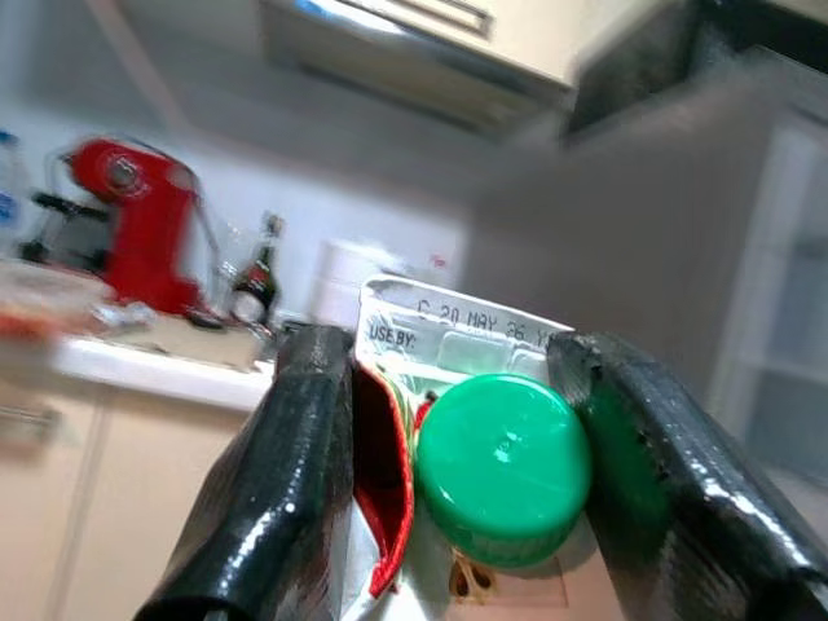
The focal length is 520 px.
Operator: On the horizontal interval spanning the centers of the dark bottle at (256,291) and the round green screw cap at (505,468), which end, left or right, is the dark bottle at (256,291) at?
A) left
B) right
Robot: A
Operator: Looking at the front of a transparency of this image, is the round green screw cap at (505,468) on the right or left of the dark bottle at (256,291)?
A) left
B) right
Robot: B
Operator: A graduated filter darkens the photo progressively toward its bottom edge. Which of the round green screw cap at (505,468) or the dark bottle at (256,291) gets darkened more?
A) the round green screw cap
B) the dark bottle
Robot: A
